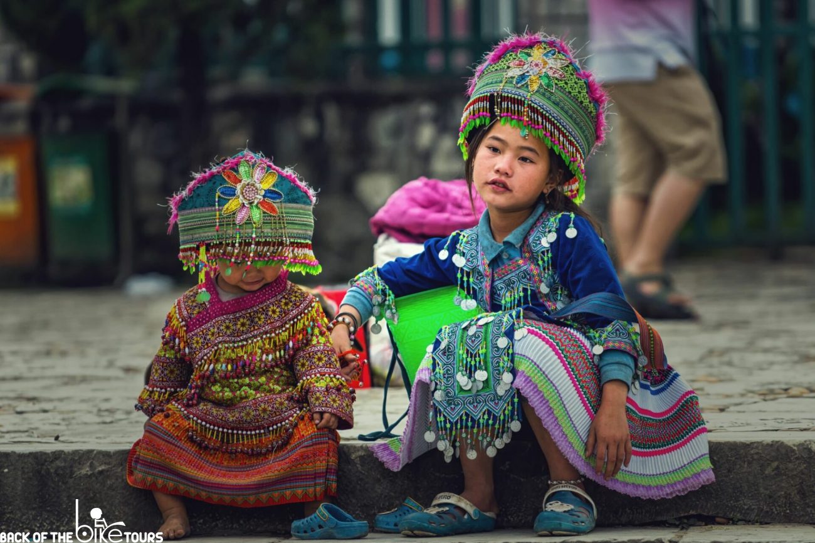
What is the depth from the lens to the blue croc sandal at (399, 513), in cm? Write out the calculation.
Edge pixels: (375, 530), (421, 505)
Physical size across the view ≈ 12.9 cm
Size in the image = √((421 − 375)² + (530 − 505)²) = 52 px
Focal length ≈ 2490 px
Distance = focal length × physical size / size in the image = 2490 × 12.9 / 52 = 617.7 cm
